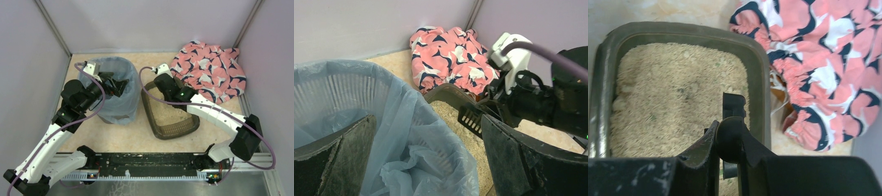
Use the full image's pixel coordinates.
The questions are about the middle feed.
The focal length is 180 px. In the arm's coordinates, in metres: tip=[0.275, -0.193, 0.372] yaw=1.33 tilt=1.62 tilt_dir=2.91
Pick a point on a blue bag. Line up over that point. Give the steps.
Blue bag: at (423, 134)
Going straight down, the gripper lands at: (409, 171)
Offset right in the picture: about 0.010 m
Offset up in the picture: about 0.033 m
Picture right, in the arm's axes = (cos(yaw), sin(yaw)) = (cos(1.33), sin(1.33)) = (0.238, 0.971)
Picture up, in the arm's axes = (-sin(yaw), cos(yaw)) = (-0.971, 0.238)
Move = offset right * picture right + offset up * picture up = 0.010 * (0.238, 0.971) + 0.033 * (-0.971, 0.238) = (-0.030, 0.018) m
New position = tip + move = (0.275, -0.193) + (-0.030, 0.018) = (0.245, -0.175) m
Length of the move = sqrt((-0.030)^2 + 0.018^2) = 0.035 m
Lined up before moving (within 0.02 m)? 0.035 >= 0.02, so no
